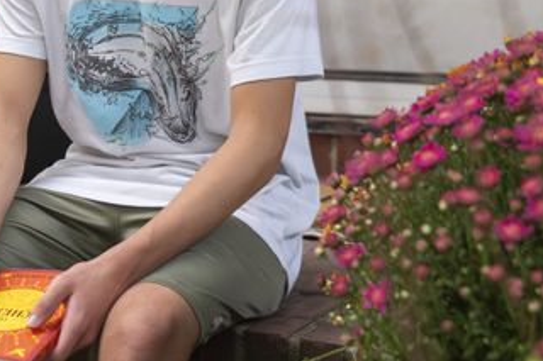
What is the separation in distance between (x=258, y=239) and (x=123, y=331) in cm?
39

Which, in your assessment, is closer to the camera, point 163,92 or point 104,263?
point 104,263

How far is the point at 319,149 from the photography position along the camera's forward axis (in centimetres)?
321

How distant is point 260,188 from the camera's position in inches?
70.3

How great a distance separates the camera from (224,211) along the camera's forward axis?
5.59 feet

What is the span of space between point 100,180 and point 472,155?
0.82 metres

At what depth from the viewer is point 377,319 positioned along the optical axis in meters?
1.34

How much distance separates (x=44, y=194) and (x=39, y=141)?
0.84 metres

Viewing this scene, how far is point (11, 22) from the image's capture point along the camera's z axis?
6.37ft

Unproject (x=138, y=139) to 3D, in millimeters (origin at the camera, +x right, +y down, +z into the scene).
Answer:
(-220, -67, 1916)

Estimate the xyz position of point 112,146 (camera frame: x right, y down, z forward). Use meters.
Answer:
(-0.26, -0.06, 1.93)

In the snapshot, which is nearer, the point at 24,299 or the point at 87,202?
the point at 24,299

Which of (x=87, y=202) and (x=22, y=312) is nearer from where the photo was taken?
(x=22, y=312)

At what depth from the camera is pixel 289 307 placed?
1976mm

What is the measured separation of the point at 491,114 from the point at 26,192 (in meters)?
0.90

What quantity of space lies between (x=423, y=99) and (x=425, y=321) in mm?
339

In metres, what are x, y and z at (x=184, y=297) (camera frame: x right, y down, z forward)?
(-0.12, 0.16, 1.59)

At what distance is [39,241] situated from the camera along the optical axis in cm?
187

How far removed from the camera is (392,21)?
3.16m

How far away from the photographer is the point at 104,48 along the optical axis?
191 cm

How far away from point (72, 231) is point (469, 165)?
828 mm
